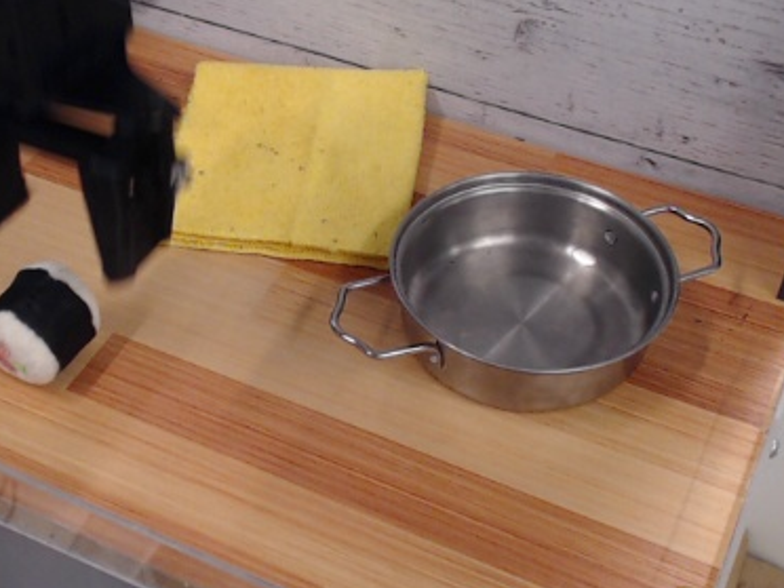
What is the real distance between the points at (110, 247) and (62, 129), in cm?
3.8
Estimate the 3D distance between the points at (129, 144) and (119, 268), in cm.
4.5
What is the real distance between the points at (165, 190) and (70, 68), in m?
0.044
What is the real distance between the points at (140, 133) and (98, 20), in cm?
3.8
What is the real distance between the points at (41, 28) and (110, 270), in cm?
7.9
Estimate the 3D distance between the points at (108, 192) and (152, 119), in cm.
2.9
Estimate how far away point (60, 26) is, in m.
0.358
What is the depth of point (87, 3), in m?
0.366
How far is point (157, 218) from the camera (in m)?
0.401
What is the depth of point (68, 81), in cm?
36.6
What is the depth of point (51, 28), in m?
0.355
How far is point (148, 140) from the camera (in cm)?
36.2
